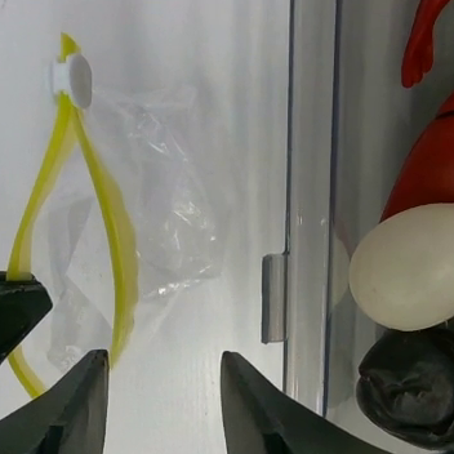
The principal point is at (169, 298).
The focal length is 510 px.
xyz of the white egg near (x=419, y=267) relative to the camera, in millimetres, axes x right, y down, z forward. (97, -12, 194)
What would the camera-frame (x right, y down, z forward) coordinates of the red lobster be, in millimetres, if you shifted the origin to the gripper's fingertips? (119, -75, 58)
